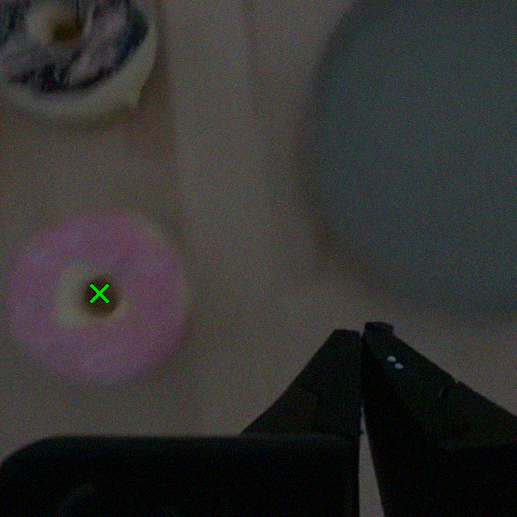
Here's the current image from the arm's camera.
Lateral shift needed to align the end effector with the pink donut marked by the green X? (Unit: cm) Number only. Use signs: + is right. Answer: -11.5
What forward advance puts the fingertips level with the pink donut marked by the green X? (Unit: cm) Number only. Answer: 11.1
